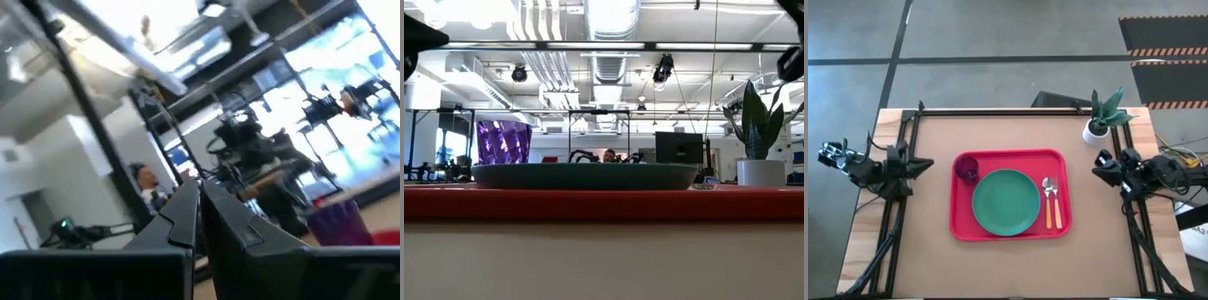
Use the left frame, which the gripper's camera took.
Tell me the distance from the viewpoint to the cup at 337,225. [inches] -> 18.3 in
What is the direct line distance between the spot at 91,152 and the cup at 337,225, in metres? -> 3.671 m
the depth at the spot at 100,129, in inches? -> 33.7 in
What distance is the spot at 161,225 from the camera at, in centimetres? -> 6.8 cm
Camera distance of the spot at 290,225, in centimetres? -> 76.9 cm
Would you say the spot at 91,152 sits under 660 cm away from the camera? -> yes
